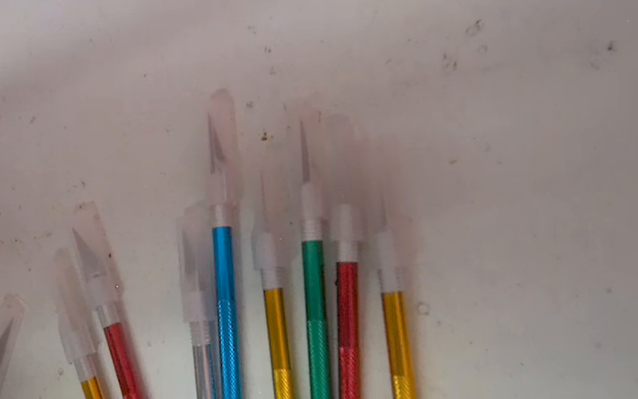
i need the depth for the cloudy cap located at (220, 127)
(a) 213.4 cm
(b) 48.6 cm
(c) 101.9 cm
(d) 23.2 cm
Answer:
d
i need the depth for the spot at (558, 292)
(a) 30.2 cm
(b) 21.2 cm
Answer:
b
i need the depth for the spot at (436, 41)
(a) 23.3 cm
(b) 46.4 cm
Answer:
a
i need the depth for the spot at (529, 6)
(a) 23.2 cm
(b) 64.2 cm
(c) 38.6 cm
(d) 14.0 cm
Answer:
a
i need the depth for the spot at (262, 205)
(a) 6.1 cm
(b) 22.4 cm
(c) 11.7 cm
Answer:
b
